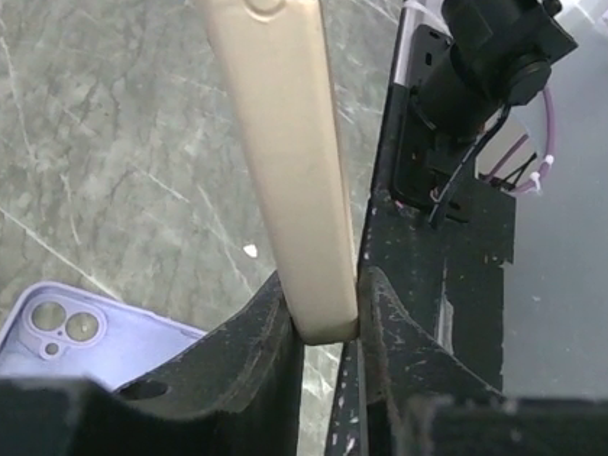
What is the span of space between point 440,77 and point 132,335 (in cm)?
29.2

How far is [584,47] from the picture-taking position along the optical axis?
2.195ft

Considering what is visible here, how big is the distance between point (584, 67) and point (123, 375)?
565 millimetres

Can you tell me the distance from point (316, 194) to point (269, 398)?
0.094ft

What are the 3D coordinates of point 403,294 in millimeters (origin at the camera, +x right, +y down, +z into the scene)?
(69, 46, 429)

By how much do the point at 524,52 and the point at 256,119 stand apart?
1.211ft

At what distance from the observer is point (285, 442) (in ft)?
0.33

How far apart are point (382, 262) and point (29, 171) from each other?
22.9 centimetres

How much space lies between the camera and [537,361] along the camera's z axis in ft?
1.45

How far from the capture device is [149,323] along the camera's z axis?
1.172ft

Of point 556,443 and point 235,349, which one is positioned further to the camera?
point 235,349

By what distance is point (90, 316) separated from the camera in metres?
0.35

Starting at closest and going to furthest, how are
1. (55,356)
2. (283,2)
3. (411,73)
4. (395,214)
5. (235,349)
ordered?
(283,2) < (235,349) < (55,356) < (395,214) < (411,73)

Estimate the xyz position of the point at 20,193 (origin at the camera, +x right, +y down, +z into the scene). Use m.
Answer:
(-0.159, -0.020, 0.369)

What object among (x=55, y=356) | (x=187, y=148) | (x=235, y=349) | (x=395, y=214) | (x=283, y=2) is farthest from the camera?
(x=395, y=214)

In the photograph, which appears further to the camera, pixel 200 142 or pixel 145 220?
pixel 200 142

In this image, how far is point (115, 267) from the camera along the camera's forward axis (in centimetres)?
36.9

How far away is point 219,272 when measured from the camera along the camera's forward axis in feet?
1.28

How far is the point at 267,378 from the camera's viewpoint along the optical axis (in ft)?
0.28

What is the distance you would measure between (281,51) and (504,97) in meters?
0.39

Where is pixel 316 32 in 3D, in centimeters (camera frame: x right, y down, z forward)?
(0.2, -2.3, 7.2)

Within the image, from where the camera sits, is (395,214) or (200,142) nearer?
(200,142)

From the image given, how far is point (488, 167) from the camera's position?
515mm
